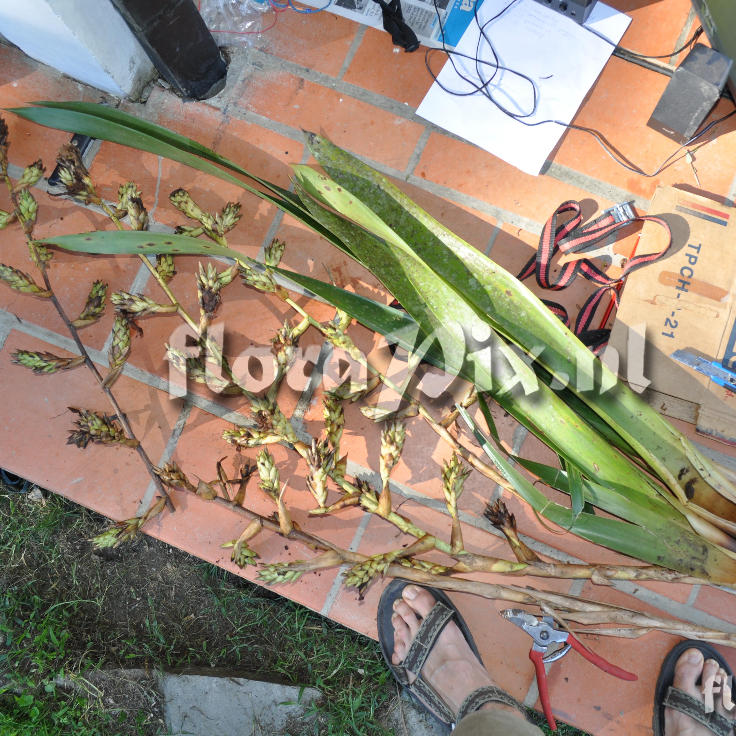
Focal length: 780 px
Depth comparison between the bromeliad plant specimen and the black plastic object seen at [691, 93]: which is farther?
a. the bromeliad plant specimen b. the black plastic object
b. the black plastic object
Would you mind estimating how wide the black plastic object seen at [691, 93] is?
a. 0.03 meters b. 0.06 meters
b. 0.06 meters
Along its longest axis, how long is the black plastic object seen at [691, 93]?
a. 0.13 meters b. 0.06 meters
a. 0.13 meters
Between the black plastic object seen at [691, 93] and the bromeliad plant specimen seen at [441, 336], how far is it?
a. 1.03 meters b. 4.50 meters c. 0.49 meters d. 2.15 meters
c. 0.49 meters
